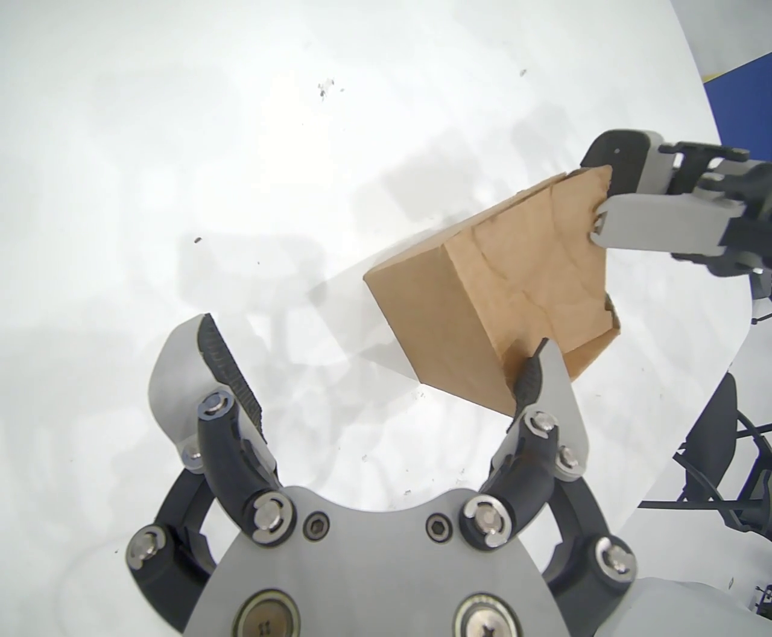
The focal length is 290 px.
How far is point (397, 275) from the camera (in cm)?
14.1
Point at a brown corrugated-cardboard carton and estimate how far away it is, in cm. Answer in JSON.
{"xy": [470, 301], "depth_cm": 10.4}
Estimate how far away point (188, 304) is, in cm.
13.9
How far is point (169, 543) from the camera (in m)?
0.062
